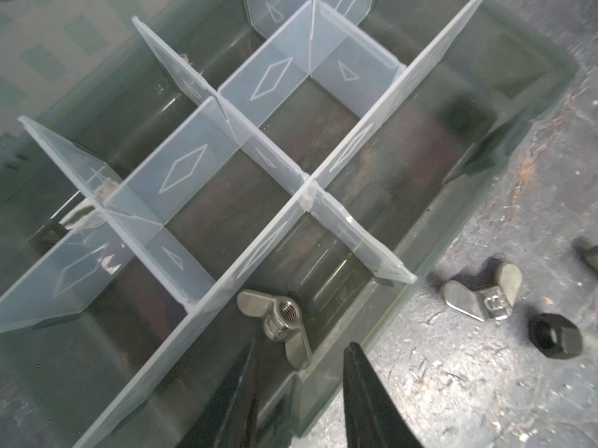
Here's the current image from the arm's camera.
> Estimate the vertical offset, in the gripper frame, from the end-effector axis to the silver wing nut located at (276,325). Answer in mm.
23 millimetres down.
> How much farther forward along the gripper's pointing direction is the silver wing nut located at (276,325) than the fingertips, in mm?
Roughly 35 millimetres.
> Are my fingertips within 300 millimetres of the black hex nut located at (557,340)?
Yes.
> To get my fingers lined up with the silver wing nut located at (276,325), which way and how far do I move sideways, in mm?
11 millimetres to the left.
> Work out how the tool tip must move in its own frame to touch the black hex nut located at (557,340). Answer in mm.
144 millimetres to the right; 32 millimetres down; 32 millimetres forward.
